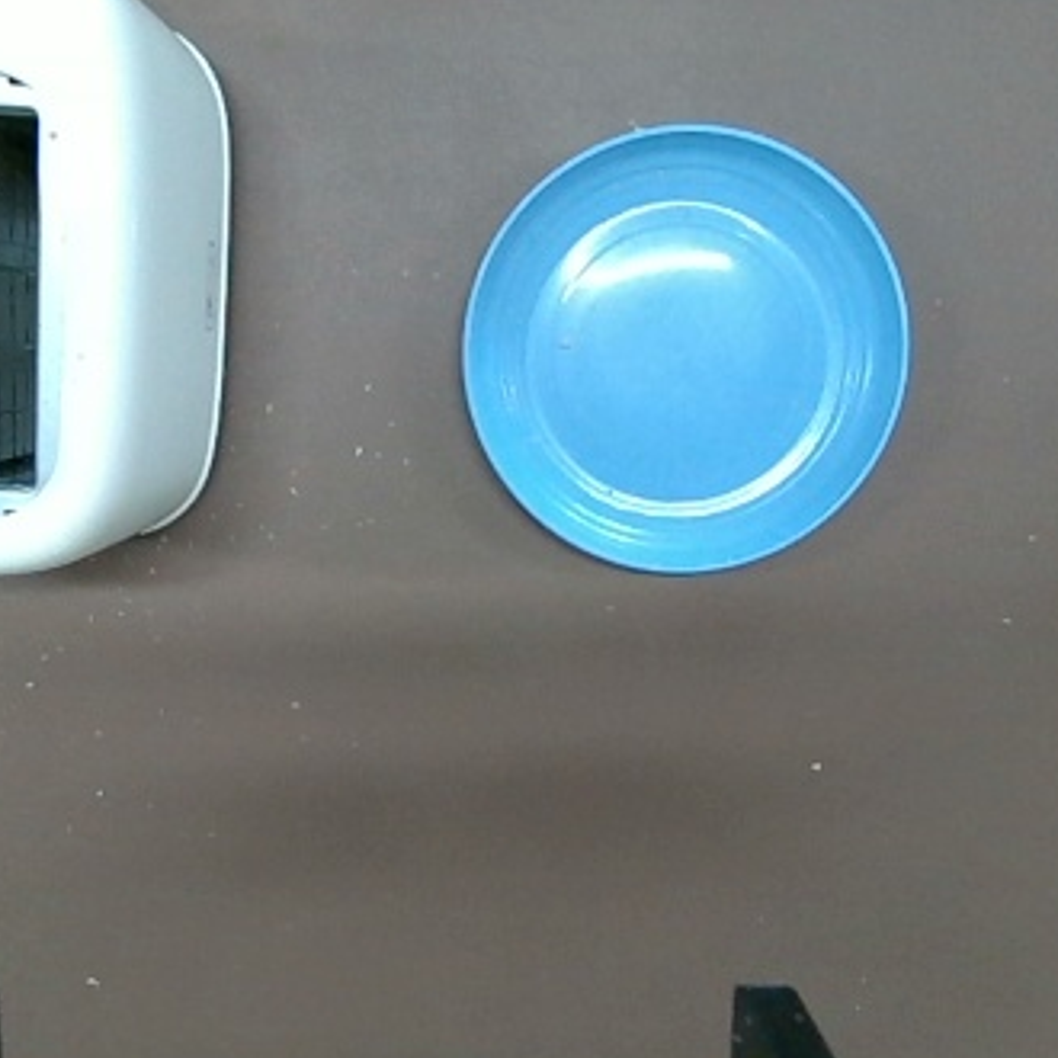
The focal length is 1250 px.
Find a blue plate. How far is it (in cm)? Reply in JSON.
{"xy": [684, 360], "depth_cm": 57.3}
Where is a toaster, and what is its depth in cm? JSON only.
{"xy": [65, 126], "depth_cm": 41.5}
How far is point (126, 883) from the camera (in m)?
0.625
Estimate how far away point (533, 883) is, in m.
0.621
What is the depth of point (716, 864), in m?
0.618
